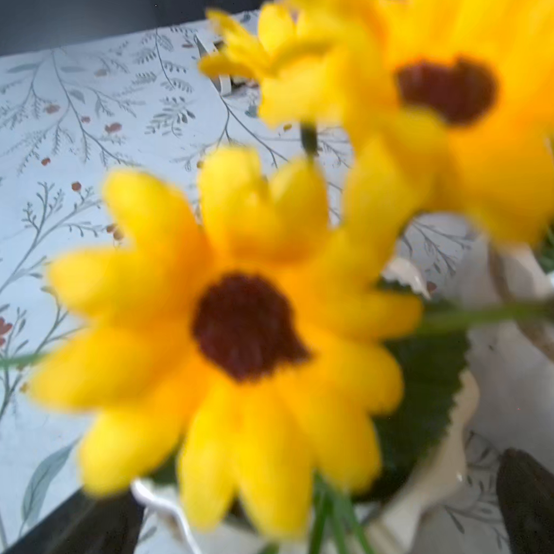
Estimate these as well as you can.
<question>How far should you strafe to line up with the sunflower pot at (x=428, y=499) in cm? Use signs: + is right.</question>
<answer>+2.0</answer>
